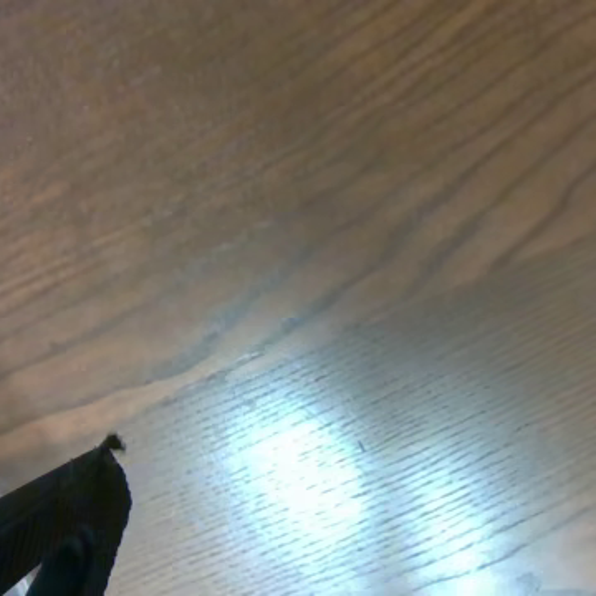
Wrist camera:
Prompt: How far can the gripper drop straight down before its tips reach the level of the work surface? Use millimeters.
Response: 175

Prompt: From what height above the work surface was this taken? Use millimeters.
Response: 257

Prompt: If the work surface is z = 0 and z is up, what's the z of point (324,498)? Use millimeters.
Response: 0

